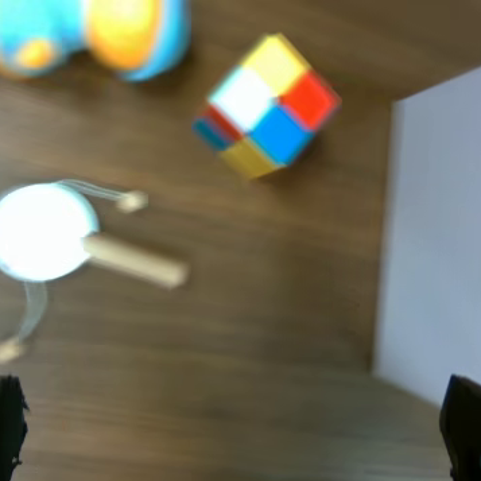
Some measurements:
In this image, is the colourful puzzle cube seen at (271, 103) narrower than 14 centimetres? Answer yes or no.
yes

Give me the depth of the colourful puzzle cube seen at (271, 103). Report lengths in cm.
22.4 centimetres

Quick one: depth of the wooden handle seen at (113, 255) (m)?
0.235 metres

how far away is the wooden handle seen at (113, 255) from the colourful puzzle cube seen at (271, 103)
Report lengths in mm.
115 millimetres

